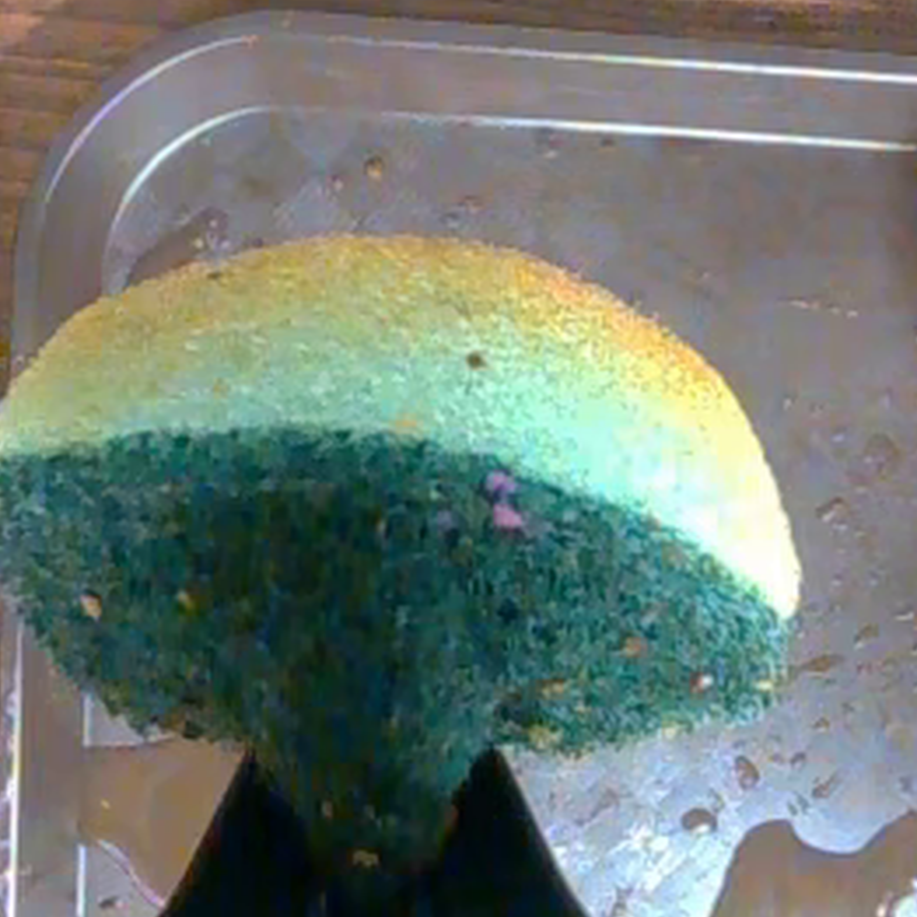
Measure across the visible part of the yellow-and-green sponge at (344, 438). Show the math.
True span ~ 3.8 cm
Opposite edges: (263, 249), (481, 753)
Span in the image = sqrt((481 - 263)**2 + (753 - 249)**2) = 549 px
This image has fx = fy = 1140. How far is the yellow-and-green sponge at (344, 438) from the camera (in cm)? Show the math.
Depth = focal length * true span / span in the image = 1140 * 3.8 / 549 = 7.9 cm
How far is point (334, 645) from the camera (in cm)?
7.4
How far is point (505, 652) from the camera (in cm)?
7.7
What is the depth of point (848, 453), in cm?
23.4
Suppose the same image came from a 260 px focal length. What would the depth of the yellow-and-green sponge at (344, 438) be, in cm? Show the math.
Depth = focal length * true span / span in the image = 260 * 3.8 / 549 = 1.8 cm
